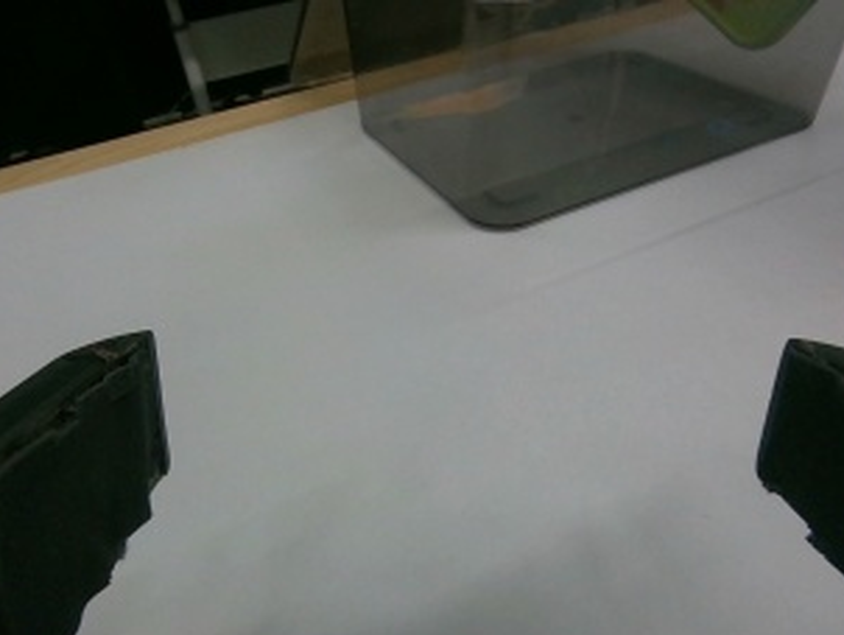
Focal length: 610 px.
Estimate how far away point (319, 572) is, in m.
0.164
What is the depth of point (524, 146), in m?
0.252
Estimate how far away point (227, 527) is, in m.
0.176
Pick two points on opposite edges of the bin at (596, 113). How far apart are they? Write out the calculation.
Actual size ≈ 25.2 cm
Edges: (361, 114), (817, 114)
Apparent size = 817 - 361 = 456 px
